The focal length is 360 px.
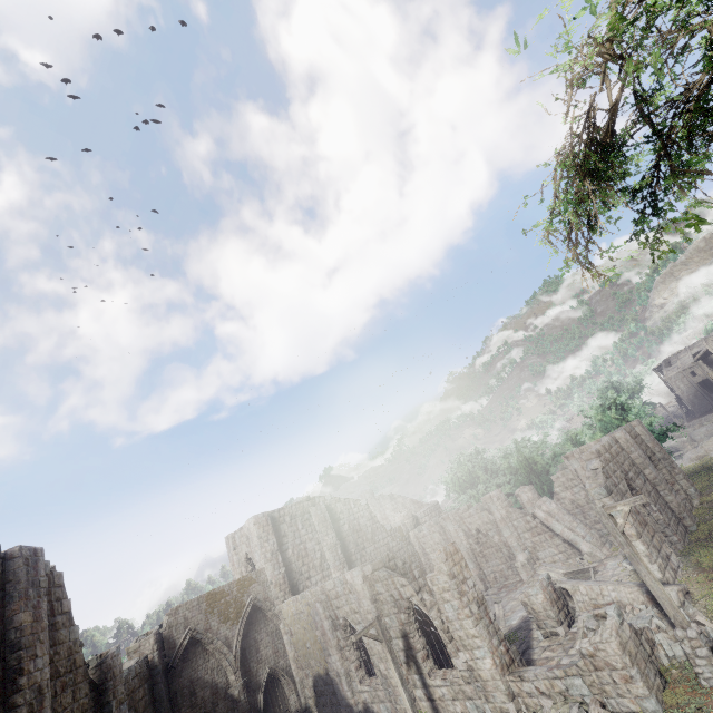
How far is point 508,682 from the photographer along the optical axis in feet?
42.3

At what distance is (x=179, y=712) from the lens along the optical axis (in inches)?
715

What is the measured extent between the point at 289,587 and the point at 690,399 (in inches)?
2904

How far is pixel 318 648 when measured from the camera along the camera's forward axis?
2095 centimetres

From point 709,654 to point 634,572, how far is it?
10.4 meters

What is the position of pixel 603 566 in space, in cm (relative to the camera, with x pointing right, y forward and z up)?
(1459, 2108, -1242)

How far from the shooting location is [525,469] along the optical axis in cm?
3384

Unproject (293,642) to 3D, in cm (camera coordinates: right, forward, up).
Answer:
(-403, 2280, -1827)

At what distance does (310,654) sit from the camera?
70.6 ft

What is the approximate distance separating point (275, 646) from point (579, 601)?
18.1 metres

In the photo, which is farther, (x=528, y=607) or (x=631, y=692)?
(x=528, y=607)

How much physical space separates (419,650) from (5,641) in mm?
15017

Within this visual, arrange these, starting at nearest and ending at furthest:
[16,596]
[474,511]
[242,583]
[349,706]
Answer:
[16,596]
[349,706]
[242,583]
[474,511]

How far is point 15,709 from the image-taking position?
998cm

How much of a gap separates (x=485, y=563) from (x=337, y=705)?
1466 cm

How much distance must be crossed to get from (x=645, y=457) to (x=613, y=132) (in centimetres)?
2554

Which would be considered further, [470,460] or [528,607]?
[470,460]

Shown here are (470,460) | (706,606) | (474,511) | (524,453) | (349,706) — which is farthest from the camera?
(470,460)

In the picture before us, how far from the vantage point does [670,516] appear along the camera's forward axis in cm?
1925

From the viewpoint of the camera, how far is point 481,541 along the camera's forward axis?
1144 inches

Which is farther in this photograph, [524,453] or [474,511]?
[524,453]

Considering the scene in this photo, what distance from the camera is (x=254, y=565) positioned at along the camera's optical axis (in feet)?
95.6

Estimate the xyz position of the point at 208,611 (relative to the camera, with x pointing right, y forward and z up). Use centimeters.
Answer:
(-882, 2130, -1521)
